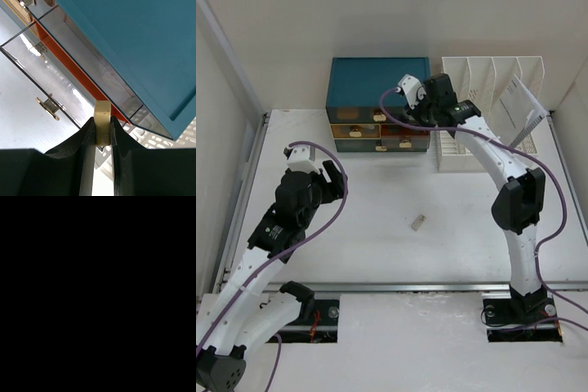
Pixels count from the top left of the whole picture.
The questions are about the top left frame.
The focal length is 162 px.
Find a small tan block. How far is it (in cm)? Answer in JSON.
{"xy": [102, 116], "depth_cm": 12.6}
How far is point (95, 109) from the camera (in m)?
0.131
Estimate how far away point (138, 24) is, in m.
0.115
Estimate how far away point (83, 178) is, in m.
0.072
